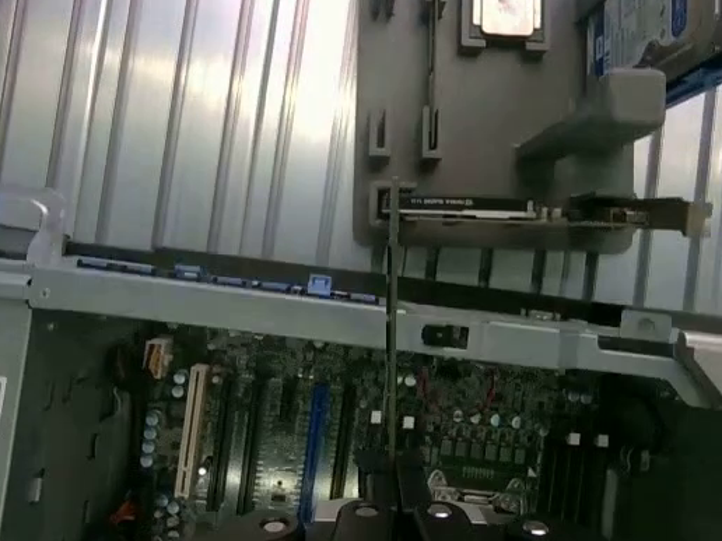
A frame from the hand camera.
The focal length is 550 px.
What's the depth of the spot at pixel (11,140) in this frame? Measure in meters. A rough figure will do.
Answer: 0.39 metres
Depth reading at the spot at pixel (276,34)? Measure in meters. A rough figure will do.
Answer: 0.40 metres
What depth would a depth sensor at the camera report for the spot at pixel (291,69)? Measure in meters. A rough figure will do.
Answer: 0.40 metres
